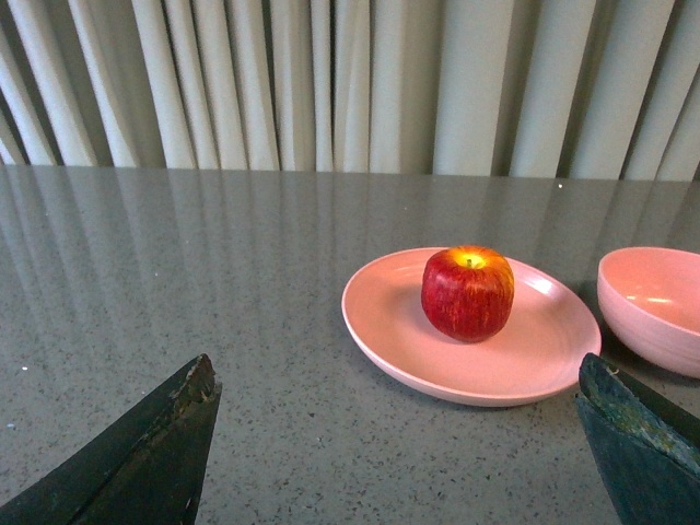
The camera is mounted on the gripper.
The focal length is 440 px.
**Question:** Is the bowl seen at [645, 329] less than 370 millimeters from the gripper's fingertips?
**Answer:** yes

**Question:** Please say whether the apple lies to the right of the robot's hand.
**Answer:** yes

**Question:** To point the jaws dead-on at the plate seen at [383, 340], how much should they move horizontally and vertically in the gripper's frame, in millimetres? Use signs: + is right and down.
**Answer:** (17, 147)

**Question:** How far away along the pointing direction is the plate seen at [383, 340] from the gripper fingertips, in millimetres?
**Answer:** 187

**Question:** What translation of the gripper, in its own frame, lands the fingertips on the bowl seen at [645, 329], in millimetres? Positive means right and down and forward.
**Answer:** (190, 111, 153)

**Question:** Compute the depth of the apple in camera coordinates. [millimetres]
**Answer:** 301

